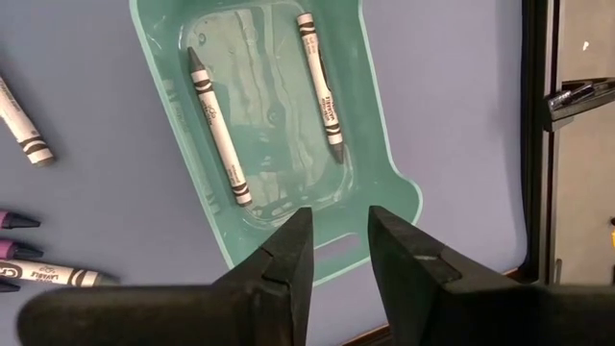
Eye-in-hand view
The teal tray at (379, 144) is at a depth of 18.3 cm.
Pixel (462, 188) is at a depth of 25.3 cm.
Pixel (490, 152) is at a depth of 25.6 cm.
